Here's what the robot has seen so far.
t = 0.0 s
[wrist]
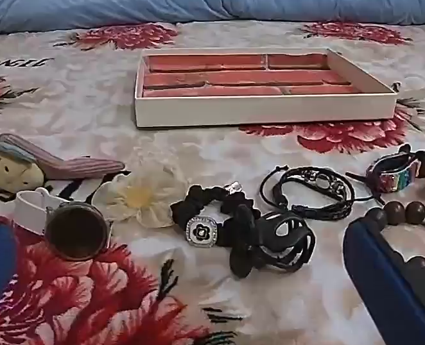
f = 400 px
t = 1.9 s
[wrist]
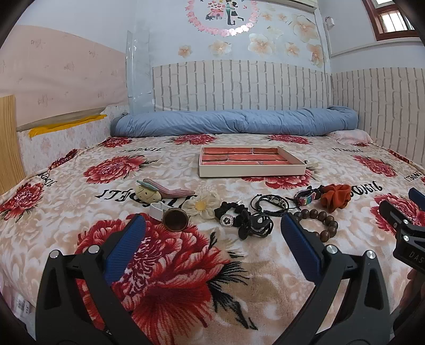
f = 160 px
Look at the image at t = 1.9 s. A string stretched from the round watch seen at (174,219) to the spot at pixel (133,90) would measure 152cm.
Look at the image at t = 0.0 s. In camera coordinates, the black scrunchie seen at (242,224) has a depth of 26cm.
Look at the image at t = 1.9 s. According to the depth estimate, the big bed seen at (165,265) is 18cm from the camera.
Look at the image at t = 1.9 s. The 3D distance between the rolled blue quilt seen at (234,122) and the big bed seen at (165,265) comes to 99cm.
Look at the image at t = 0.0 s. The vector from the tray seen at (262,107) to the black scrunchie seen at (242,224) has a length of 22cm.
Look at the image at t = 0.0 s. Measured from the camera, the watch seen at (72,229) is 26cm away.
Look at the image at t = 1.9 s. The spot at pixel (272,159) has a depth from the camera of 59cm.
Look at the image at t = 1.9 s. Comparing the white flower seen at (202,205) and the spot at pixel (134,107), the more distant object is the spot at pixel (134,107).
